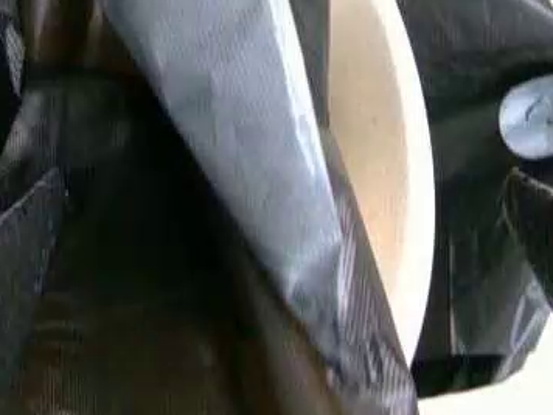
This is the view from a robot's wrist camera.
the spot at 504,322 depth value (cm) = 40
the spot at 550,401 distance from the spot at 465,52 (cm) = 22
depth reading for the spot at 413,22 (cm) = 42
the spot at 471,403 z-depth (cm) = 46
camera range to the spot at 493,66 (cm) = 42
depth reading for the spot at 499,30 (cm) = 41
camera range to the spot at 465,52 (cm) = 43
